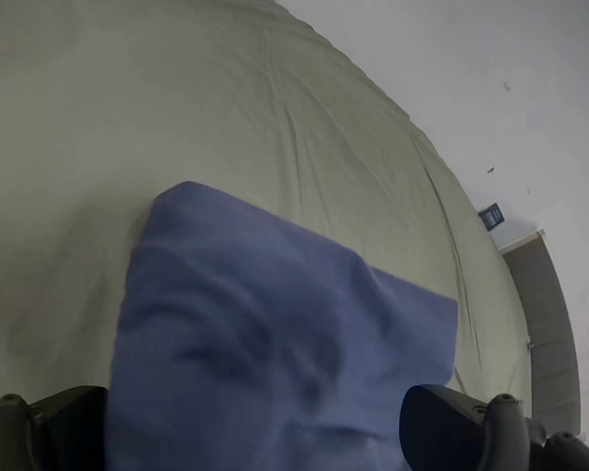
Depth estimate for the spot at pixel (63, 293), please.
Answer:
8.6 centimeters
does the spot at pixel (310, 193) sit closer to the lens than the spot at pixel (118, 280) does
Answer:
no
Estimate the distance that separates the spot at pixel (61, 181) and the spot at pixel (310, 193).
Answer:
19.1 centimeters
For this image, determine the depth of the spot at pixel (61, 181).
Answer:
9.8 centimeters
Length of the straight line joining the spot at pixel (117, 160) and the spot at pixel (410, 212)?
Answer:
41.1 centimeters
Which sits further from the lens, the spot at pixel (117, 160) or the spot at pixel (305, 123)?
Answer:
the spot at pixel (305, 123)
